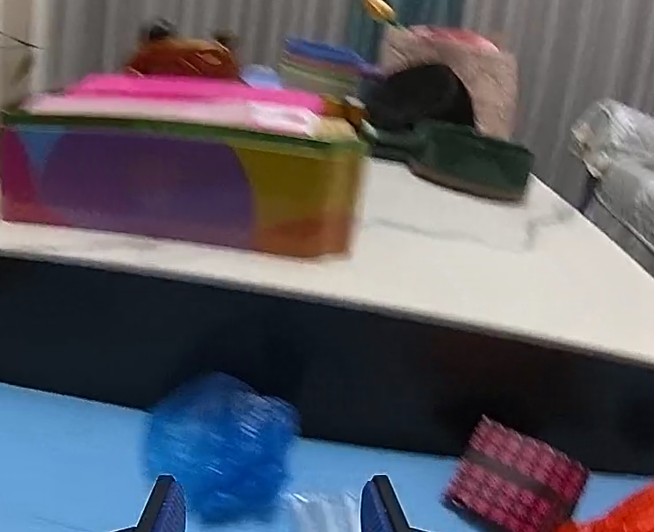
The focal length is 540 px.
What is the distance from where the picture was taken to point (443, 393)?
0.300 metres

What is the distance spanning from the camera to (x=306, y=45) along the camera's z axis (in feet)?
2.512

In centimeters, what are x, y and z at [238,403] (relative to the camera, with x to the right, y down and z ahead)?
(-4.4, 6.8, 26.1)

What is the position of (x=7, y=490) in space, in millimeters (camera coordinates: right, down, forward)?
(-171, 115, 235)

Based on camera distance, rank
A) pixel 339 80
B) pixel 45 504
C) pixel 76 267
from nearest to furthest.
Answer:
pixel 45 504
pixel 76 267
pixel 339 80

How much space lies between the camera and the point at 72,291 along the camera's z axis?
0.289 metres

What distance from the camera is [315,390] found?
30.3cm

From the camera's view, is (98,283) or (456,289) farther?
(456,289)

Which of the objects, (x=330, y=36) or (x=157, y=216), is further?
(x=330, y=36)

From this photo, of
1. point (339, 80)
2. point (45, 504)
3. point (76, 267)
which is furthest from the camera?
point (339, 80)

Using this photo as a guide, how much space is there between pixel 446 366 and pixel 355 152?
0.131 meters

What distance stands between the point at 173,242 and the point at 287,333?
0.088 meters

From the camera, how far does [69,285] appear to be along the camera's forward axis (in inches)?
11.32

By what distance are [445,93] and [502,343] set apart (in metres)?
0.461

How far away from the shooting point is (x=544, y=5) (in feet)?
6.023

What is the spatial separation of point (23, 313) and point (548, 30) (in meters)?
2.136

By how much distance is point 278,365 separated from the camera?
0.299m

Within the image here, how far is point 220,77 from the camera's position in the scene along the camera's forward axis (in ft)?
1.376

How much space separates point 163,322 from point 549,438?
9.70 inches

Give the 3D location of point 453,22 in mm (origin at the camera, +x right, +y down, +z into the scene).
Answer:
(486, -934, 1878)

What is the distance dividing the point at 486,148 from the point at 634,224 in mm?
995

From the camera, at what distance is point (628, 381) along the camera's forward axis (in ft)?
0.958
